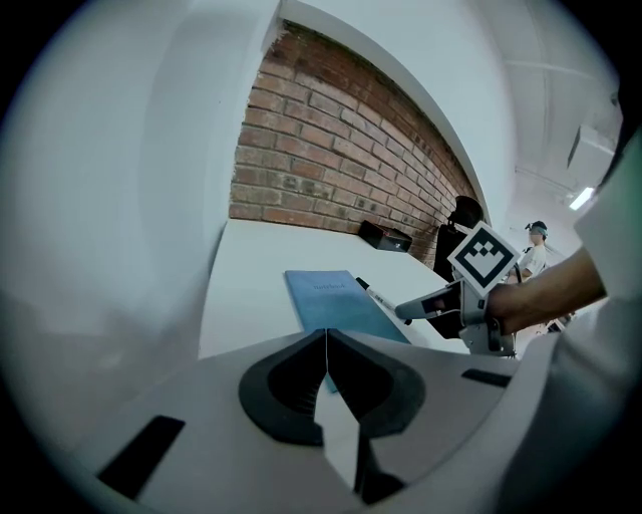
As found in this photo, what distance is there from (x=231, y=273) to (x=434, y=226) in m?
1.326

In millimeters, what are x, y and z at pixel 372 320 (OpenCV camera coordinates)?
(82, 108, 233)

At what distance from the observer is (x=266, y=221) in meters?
0.510

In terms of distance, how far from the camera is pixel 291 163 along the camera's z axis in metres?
0.445

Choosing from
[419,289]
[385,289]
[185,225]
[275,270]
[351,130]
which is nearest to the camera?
[185,225]

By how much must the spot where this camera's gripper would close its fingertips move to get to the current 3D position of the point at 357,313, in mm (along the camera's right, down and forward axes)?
(49, 43, 129)

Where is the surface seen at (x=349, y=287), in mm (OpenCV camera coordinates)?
(53, 64, 298)

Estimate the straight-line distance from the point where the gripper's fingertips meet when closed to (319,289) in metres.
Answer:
0.157

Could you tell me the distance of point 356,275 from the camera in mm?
368

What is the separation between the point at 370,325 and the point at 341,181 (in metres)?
0.516

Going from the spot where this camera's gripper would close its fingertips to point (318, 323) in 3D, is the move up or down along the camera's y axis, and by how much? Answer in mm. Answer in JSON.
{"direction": "down", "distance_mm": 41}

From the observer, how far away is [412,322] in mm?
268

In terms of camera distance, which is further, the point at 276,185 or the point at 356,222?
the point at 356,222

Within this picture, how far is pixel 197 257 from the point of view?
25.4 cm

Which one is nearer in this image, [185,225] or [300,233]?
[185,225]

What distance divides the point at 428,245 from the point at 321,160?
1.126 meters

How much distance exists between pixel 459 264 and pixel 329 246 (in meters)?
0.367

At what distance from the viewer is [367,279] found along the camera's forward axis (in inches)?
14.39

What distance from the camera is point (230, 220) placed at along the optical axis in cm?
43.5

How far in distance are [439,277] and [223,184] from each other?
0.851 meters

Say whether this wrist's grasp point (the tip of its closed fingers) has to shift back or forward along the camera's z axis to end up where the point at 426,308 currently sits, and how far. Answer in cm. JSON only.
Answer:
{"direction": "forward", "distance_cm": 7.3}

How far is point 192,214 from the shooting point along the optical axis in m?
0.214

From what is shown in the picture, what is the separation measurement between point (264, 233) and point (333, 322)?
329 millimetres

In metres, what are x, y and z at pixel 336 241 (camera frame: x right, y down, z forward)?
(0.048, -0.052, 0.546)

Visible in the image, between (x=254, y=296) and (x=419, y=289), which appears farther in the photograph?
(x=419, y=289)

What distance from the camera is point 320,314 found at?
216mm

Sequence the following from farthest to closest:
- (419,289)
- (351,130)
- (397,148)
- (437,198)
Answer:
1. (437,198)
2. (397,148)
3. (351,130)
4. (419,289)
